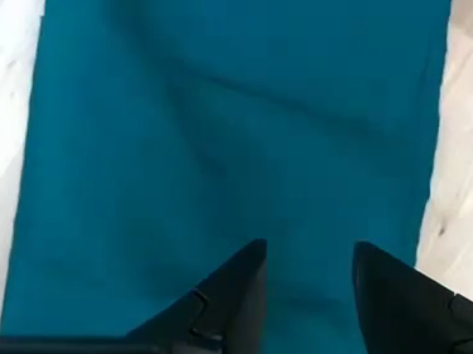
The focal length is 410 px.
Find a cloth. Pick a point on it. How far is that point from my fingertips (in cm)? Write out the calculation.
Where the fingertips would meet: pixel (308, 258), depth ≈ 11.0 cm
Cloth: pixel (235, 108), depth ≈ 23.3 cm
Forward = object depth − fingertip depth = 23.3 − 11.0 = 12.3 cm
Right of the fingertips ≈ -3.0 cm
Down from the fingertips ≈ -6.4 cm
Total distance = √(forward² + right² + down²) = √(12.3² + (-3.0)² + (-6.4)²) = 14.2 cm
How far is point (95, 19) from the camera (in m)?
0.217
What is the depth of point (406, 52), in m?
0.250
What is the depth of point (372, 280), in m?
0.088
